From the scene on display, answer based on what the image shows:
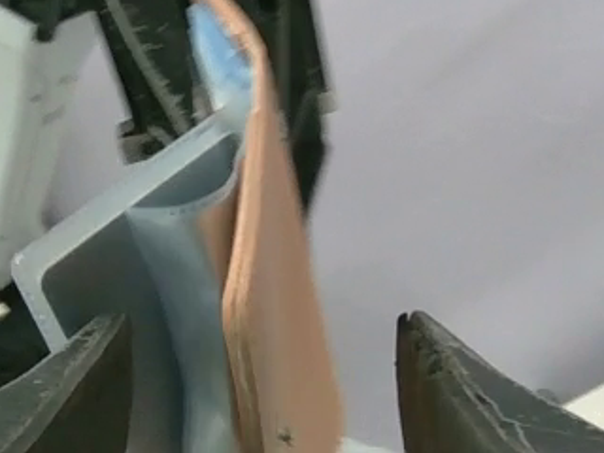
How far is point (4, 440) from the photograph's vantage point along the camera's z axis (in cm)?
8.6

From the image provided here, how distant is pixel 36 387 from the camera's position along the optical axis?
0.339 ft

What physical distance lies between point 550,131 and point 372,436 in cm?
34.5

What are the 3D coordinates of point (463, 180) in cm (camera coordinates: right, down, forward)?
(13.9, -4.0, 71.1)

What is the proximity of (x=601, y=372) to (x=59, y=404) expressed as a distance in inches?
28.57

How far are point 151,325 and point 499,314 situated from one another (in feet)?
2.083

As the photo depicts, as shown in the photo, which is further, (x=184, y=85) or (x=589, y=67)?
(x=589, y=67)

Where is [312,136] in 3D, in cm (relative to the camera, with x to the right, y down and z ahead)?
(0.3, -3.1, 28.2)

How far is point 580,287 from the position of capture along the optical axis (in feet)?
2.381

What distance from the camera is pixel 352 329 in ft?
2.556

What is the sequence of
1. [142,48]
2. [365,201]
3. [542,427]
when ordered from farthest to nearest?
1. [365,201]
2. [142,48]
3. [542,427]

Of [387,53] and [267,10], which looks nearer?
[267,10]

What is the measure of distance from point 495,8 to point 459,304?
0.263m

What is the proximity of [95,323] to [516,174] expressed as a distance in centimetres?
61.2

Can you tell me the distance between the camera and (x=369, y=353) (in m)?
0.784

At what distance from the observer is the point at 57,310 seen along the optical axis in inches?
5.56

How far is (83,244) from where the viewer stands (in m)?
0.143

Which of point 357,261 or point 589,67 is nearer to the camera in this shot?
point 589,67

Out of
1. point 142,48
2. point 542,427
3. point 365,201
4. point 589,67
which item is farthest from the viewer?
point 365,201

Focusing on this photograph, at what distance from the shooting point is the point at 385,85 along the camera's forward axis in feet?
2.279

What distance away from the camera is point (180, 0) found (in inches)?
9.69

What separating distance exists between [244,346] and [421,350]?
1.11 inches

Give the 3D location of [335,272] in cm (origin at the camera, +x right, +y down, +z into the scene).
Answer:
(3.0, 4.3, 76.2)
